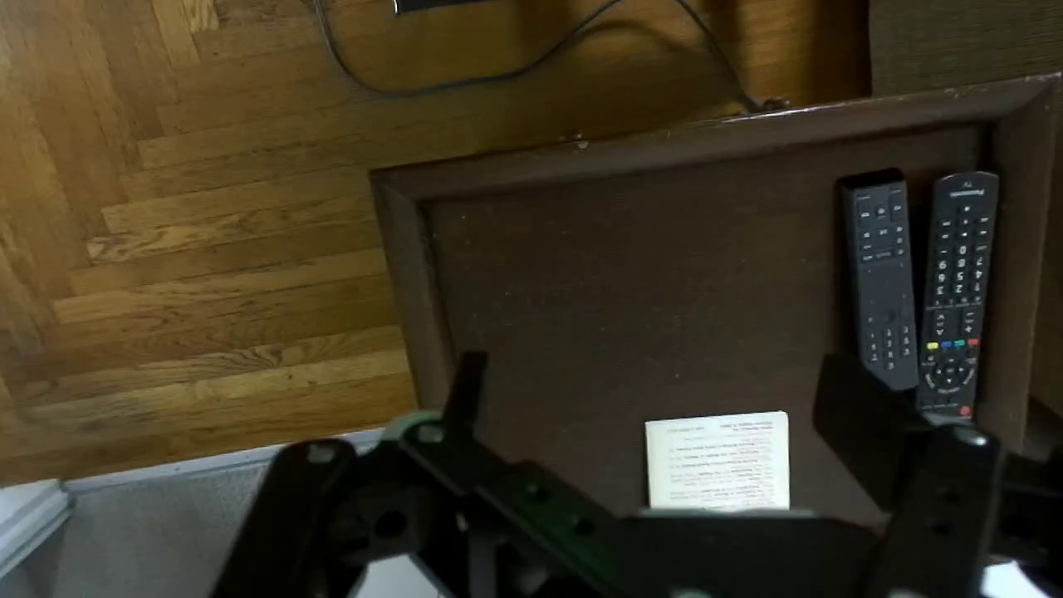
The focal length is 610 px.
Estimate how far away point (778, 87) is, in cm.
106.5
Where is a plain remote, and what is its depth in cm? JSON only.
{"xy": [885, 273], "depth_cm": 47.8}
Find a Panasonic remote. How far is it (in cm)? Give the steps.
Location: (957, 273)
Edge pixels: (924, 292), (987, 298)
Size in the image = sqrt((987 - 924)^2 + (298 - 292)^2) = 63 px
Physical size ≈ 4.8 cm
Distance = focal length * physical size / size in the image = 610 * 4.8 / 63 = 46.5 cm
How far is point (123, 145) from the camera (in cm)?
110.8
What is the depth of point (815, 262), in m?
0.50
